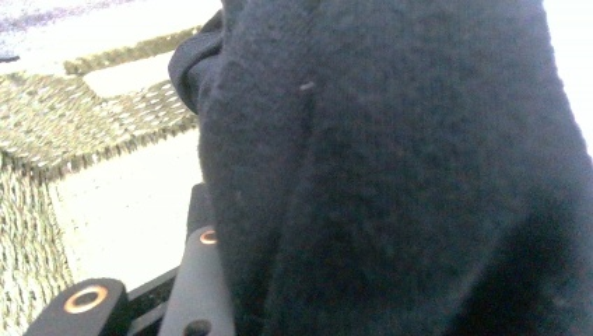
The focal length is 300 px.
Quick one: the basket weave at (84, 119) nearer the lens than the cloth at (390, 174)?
No
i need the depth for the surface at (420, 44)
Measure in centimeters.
Maybe 4.8 cm.
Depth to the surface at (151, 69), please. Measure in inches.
Approximately 12.8 in.
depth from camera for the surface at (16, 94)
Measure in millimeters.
Somewhere near 192 mm.
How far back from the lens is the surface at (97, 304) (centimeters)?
Depth: 6.0 cm.
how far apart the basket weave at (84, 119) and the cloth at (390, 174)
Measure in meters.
Just about 0.266 m.
